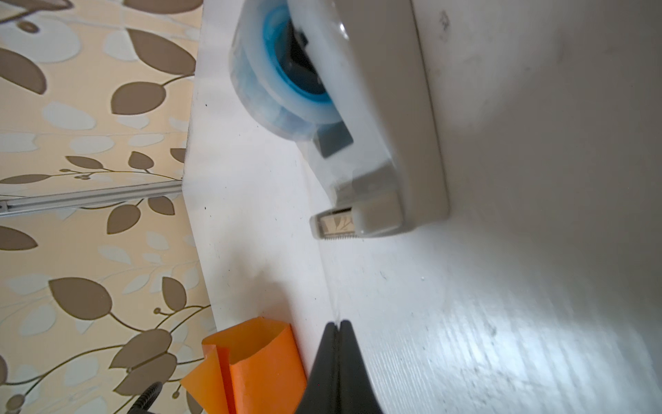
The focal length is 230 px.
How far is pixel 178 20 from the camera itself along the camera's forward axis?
1.123ft

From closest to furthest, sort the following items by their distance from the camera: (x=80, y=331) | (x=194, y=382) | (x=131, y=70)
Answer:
(x=194, y=382), (x=131, y=70), (x=80, y=331)

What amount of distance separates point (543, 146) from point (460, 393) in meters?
0.11

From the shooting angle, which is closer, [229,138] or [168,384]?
[229,138]

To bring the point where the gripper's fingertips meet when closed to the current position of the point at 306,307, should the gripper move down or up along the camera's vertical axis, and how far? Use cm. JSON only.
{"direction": "down", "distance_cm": 4.4}

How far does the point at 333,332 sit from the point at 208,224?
21.26 inches

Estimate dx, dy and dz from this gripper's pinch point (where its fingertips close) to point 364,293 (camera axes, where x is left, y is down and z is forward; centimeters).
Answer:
(-1.8, 0.6, 6.0)

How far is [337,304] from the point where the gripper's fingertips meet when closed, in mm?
89

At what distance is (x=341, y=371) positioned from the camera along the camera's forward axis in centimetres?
6.7

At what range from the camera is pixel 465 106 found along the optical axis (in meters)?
0.09

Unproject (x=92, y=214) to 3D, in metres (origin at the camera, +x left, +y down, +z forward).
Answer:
(0.731, 0.035, 0.687)

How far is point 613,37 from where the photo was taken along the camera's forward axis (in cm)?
6.1

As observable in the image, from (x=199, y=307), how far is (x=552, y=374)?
91.3 centimetres

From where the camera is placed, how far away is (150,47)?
1.199 feet

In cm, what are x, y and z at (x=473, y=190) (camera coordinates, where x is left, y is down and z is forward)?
(-5.4, -0.4, 9.3)

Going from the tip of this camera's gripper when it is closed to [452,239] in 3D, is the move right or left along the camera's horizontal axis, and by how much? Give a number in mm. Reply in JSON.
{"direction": "right", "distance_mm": 52}

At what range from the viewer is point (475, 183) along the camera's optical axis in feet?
0.30

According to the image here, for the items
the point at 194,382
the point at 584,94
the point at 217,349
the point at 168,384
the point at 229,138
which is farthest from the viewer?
the point at 168,384

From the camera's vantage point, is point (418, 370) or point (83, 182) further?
point (83, 182)

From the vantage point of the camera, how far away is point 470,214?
0.313 feet

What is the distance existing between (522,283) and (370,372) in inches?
4.86

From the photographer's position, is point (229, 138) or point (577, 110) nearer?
point (577, 110)

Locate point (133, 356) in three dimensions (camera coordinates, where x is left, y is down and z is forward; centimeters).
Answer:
(57.9, 40.9, 65.1)

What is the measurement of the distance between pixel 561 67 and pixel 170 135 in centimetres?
71.4

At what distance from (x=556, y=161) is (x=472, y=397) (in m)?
0.10

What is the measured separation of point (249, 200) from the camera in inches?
11.52

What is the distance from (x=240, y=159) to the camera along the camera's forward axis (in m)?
0.29
